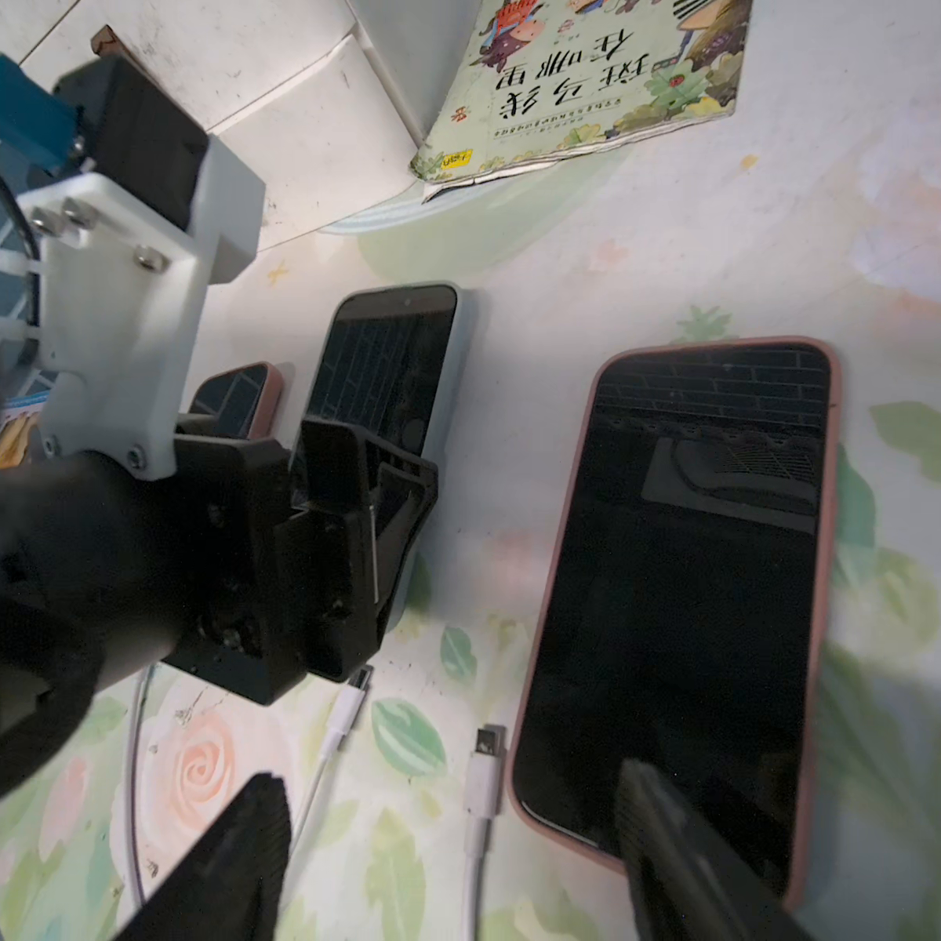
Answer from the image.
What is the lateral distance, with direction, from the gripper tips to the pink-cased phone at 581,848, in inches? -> Right by 1.5 inches
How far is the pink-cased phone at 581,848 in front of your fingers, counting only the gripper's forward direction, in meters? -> 0.025 meters
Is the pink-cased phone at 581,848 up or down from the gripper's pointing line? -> Down
